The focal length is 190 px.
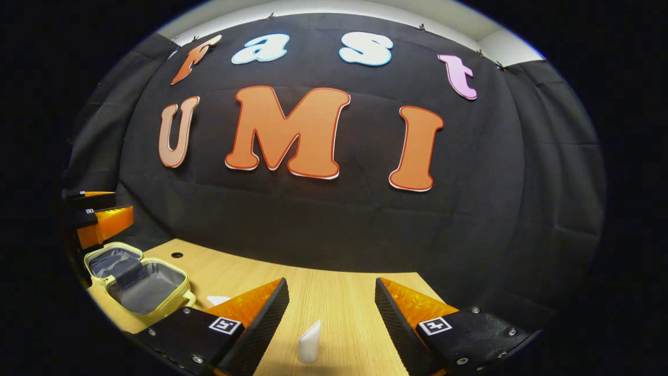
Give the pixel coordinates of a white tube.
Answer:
(309, 342)

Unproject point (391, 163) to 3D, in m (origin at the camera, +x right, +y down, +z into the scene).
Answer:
(0.168, -0.083, 0.526)

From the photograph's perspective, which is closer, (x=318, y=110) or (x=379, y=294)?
(x=379, y=294)

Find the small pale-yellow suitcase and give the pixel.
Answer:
(138, 284)

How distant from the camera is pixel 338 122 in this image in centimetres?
50.1

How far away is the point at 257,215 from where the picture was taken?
1.828 ft

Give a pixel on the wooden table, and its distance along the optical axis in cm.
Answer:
(247,270), 53.7 cm

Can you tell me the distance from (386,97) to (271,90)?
0.354 m

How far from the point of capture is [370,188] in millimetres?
538

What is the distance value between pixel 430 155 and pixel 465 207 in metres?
0.265

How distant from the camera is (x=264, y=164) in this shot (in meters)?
0.519

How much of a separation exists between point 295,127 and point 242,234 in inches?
17.37

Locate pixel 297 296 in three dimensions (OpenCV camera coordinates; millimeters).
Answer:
(-107, 353, 444)

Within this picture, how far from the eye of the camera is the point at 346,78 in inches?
18.87

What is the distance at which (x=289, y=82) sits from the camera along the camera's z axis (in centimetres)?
47.8

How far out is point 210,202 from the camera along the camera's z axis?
1.787 ft

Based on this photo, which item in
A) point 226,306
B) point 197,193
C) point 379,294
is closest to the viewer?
point 226,306

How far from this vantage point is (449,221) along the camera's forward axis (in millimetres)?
561

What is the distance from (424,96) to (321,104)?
0.339 m

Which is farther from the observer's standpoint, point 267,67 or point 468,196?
point 468,196
